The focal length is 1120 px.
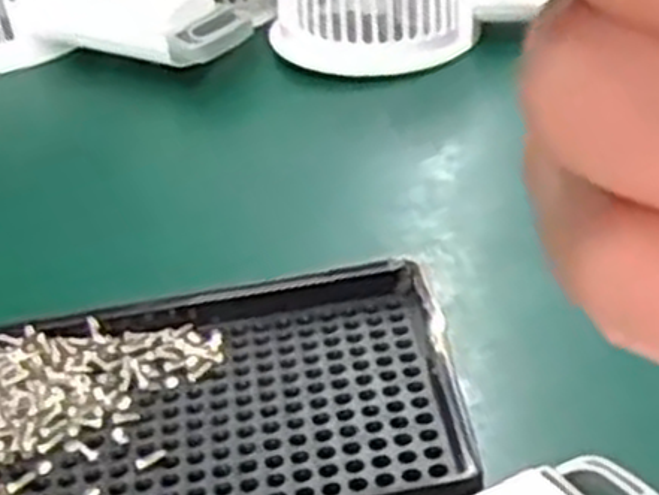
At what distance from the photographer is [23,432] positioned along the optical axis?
273 mm

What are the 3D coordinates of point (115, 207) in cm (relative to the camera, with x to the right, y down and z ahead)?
(-9.1, -1.7, 48.4)

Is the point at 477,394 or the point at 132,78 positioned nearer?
the point at 477,394

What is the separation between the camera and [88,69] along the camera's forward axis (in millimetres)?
503

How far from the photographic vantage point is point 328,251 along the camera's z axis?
46.6 centimetres

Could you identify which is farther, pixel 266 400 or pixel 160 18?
pixel 160 18

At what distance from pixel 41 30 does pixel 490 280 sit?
26.0cm

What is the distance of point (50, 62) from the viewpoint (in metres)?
0.514

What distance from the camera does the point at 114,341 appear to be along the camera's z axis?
0.299 metres

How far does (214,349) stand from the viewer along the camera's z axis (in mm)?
296

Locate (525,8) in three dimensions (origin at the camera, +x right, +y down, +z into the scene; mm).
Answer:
(81, -99, 469)

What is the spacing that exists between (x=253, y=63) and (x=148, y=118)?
0.053 m

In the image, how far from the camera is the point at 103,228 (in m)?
0.483

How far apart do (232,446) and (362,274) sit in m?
0.066

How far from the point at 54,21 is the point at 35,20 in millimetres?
10

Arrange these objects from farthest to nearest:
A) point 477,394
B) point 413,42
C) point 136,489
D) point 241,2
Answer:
point 241,2 > point 413,42 > point 477,394 > point 136,489

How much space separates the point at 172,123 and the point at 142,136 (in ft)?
0.054

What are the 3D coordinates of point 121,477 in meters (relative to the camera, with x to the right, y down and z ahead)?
(-0.048, 0.053, 0.259)

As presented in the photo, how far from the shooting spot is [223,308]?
30.7 centimetres

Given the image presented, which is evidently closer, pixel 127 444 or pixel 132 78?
pixel 127 444

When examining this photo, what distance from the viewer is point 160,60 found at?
48.1 cm

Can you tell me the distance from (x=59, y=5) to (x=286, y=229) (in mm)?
143

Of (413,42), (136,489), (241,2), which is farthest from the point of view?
(241,2)
